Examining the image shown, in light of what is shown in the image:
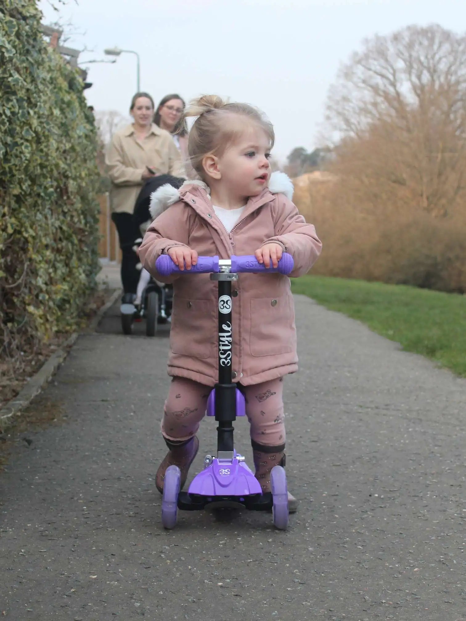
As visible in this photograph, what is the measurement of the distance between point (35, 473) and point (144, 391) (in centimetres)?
210

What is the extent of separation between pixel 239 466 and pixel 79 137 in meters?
5.81

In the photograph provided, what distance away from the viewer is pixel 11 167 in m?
5.11

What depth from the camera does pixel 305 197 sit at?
117 feet

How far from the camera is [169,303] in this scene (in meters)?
9.31

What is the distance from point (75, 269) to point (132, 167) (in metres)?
1.80

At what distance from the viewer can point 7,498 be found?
3824mm

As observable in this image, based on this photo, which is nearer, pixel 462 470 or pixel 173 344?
pixel 173 344

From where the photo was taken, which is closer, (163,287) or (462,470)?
(462,470)

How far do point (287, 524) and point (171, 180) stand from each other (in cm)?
503

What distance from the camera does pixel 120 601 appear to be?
274 centimetres

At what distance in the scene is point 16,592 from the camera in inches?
111

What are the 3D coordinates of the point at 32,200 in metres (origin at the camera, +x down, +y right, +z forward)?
(-0.70, -1.28, 5.70)

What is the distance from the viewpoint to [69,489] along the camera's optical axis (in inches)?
157

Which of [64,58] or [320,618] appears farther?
[64,58]

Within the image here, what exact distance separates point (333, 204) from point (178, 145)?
2377 centimetres

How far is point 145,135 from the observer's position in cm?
940

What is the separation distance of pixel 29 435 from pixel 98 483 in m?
0.96

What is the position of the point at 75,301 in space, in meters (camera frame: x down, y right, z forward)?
(-0.09, -1.54, 8.74)

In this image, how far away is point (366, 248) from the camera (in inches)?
1185

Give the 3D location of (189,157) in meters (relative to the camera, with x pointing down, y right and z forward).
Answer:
(-0.65, -0.18, 3.77)

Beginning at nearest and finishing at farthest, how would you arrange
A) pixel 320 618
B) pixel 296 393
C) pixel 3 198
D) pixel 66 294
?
pixel 320 618 < pixel 3 198 < pixel 296 393 < pixel 66 294

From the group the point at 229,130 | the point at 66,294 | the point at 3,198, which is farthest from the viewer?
the point at 66,294
